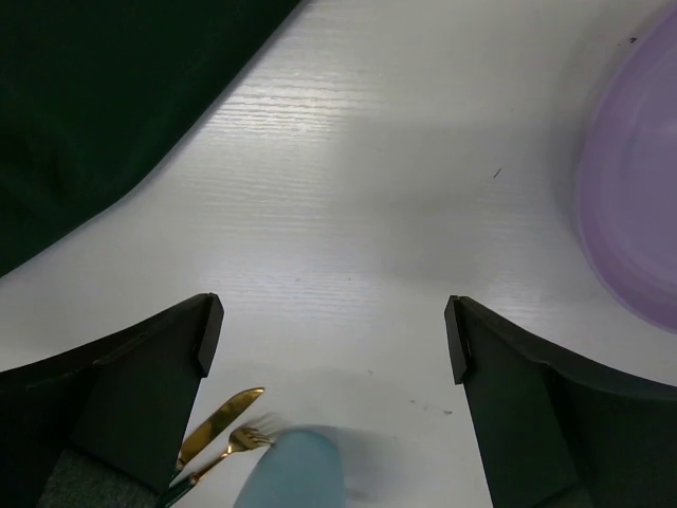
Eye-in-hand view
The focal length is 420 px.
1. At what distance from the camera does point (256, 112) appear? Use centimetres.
Roughly 24.1 centimeters.
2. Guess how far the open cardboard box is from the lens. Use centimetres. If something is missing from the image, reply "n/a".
n/a
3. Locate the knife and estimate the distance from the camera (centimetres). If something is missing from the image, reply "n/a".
(217, 424), 33.5 centimeters
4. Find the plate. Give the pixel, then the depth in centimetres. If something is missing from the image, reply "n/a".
(635, 202), 23.2 centimeters
